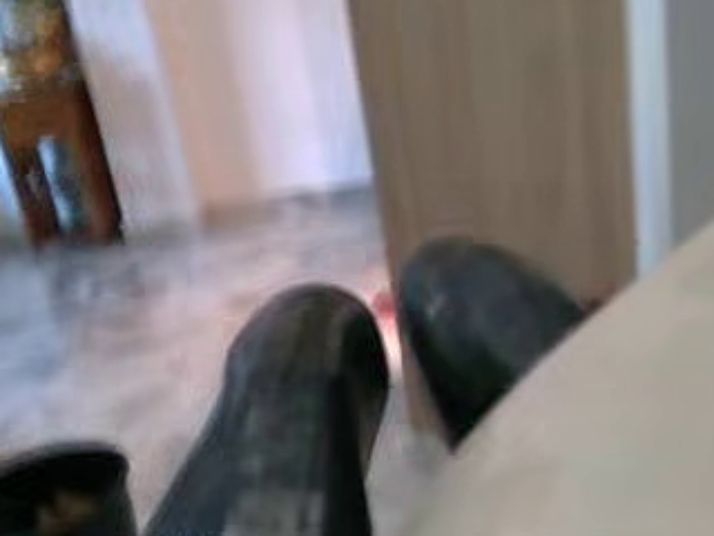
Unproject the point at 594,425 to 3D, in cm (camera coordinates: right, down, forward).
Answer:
(2.1, 1.4, 8.0)

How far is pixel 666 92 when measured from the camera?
1.107 m

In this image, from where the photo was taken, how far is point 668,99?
1106mm

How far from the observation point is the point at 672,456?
0.233 feet

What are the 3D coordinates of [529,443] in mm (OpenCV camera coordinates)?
(17, 17, 86)

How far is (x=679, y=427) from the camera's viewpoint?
7.4 centimetres

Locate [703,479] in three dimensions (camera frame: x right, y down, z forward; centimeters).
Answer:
(2.6, 1.6, 6.7)

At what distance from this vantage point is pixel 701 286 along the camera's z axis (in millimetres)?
85

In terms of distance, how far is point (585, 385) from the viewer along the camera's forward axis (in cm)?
8.5

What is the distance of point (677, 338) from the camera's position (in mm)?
82

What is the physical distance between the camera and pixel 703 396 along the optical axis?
75 millimetres

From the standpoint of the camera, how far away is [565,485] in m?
0.076
